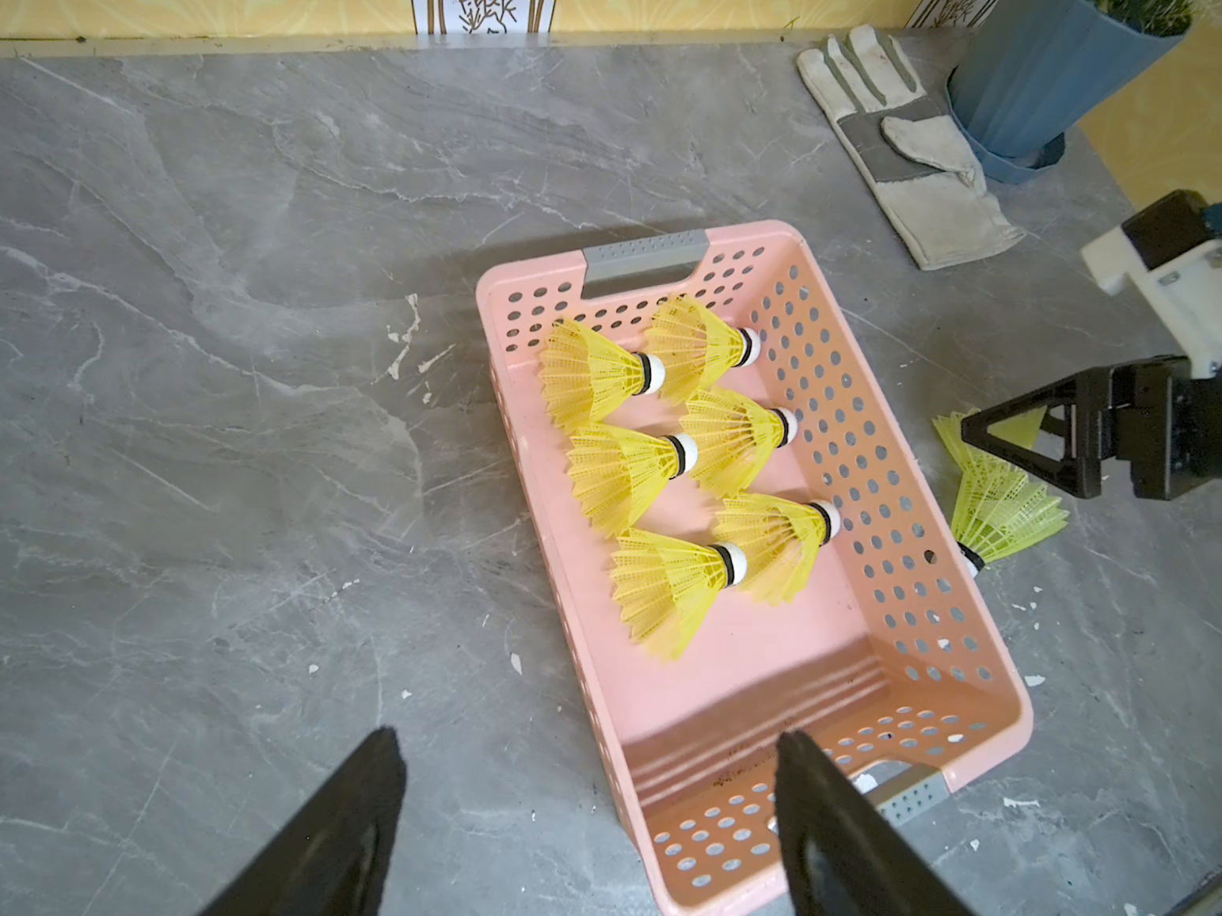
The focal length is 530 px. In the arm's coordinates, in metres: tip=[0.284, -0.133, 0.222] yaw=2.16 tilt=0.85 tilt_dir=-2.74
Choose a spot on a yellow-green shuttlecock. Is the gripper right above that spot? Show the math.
Yellow-green shuttlecock: pixel (672, 575)
Going straight down, the gripper lands at: (499, 703)
Offset right in the image ≈ 0.085 m
Offset up in the image ≈ 0.060 m
Image right, in the arm's axes = (cos(yaw), sin(yaw)) = (cos(2.16), sin(2.16)) = (-0.556, 0.831)
Image up, in the arm's axes = (-sin(yaw), cos(yaw)) = (-0.831, -0.556)
Move = offset right × image right + offset up × image up = 0.085 × (-0.556, 0.831) + 0.060 × (-0.831, -0.556) = (-0.097, 0.037) m
New position = tip + move = (0.284, -0.133) + (-0.097, 0.037) = (0.187, -0.096) m
Distance to move = √((-0.097)² + 0.037²) = 0.104 m
Lined up (within 0.02 m)? 0.104 ≥ 0.02, so no
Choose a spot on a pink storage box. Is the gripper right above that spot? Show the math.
Pink storage box: pixel (878, 664)
Going straight down, the gripper lands at: (499, 703)
Offset right in the image ≈ 0.241 m
Offset up in the image ≈ 0.018 m
Image right, in the arm's axes = (cos(yaw), sin(yaw)) = (cos(2.16), sin(2.16)) = (-0.556, 0.831)
Image up, in the arm's axes = (-sin(yaw), cos(yaw)) = (-0.831, -0.556)
Move = offset right × image right + offset up × image up = 0.241 × (-0.556, 0.831) + 0.018 × (-0.831, -0.556) = (-0.149, 0.190) m
New position = tip + move = (0.284, -0.133) + (-0.149, 0.190) = (0.135, 0.057) m
Distance to move = √((-0.149)² + 0.190²) = 0.241 m
Lined up (within 0.02 m)? 0.241 ≥ 0.02, so no
